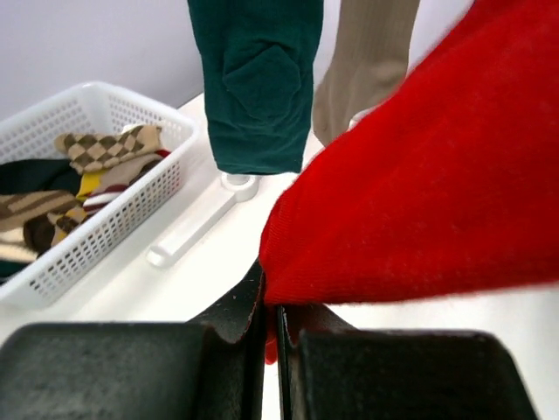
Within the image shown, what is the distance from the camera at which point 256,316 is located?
0.09 meters

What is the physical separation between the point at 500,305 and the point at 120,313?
484 mm

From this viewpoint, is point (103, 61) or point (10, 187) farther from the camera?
point (103, 61)

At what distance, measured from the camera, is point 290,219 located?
118 millimetres

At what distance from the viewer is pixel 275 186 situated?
1.870 ft

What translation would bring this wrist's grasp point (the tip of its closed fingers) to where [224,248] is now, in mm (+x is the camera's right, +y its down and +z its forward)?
(-75, 31, 338)

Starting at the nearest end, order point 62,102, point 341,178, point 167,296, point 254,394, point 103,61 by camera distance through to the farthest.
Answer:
point 254,394, point 341,178, point 167,296, point 62,102, point 103,61

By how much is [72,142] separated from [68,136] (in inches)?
0.56

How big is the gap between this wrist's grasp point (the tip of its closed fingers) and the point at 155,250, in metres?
0.35

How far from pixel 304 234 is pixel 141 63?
699mm

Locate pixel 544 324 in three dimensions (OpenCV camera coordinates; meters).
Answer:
(0.332, 0.139, 0.424)

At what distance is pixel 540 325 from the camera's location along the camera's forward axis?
0.42m

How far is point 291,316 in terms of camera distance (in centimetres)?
8.3

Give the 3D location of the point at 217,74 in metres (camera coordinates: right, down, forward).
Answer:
(-0.039, -0.087, 0.215)

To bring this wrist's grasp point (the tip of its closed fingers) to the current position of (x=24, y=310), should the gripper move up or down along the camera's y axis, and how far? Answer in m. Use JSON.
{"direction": "down", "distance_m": 0.100}

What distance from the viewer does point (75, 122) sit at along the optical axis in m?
0.57

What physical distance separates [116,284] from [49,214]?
0.14 m

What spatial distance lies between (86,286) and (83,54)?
395mm

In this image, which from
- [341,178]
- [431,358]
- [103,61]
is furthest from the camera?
[103,61]

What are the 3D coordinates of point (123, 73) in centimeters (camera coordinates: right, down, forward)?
(-29.9, -26.8, 65.2)

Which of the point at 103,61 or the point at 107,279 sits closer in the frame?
the point at 107,279

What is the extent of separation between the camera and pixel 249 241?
49.7 centimetres

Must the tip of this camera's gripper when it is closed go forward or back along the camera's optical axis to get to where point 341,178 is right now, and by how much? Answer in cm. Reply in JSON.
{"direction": "back", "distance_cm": 3.9}

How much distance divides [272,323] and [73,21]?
0.64m

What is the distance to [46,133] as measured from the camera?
0.54m

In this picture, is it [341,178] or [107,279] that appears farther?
[107,279]

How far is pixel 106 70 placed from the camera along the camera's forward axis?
621 mm
